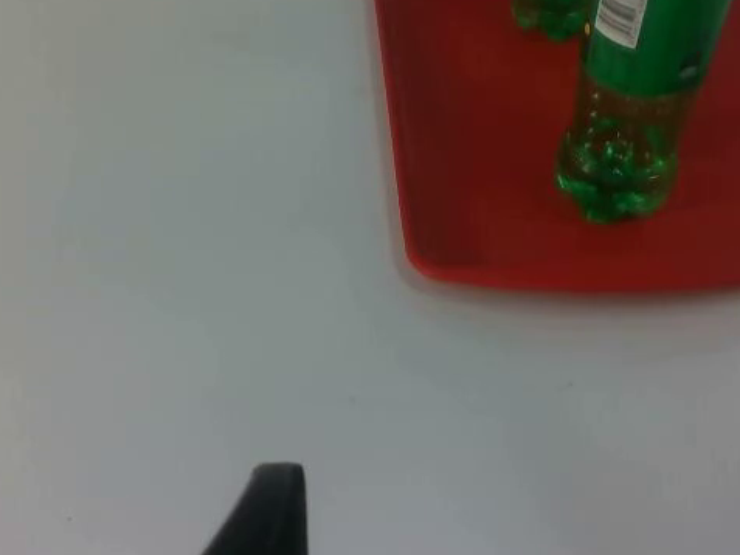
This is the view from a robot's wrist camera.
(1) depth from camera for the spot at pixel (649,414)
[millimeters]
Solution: 448 mm
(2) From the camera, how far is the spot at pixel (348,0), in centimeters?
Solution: 66.0 cm
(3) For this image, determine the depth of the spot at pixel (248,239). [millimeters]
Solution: 522 mm
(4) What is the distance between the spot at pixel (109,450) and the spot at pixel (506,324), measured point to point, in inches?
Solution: 8.0 in
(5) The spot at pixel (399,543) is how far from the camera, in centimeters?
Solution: 41.1 cm
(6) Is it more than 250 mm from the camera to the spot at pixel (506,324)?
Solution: Yes
